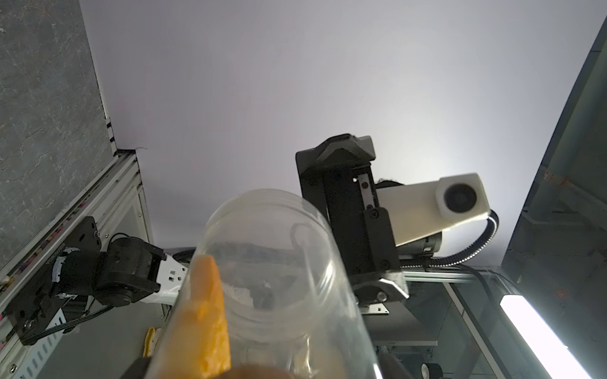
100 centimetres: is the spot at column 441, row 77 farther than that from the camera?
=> No
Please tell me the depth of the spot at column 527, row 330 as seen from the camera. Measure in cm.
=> 72 centimetres
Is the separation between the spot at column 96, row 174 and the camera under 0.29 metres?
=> No
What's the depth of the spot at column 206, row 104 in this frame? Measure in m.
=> 0.64 metres
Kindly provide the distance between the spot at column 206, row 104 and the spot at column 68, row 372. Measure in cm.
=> 51 centimetres
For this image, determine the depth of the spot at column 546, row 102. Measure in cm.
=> 72 centimetres
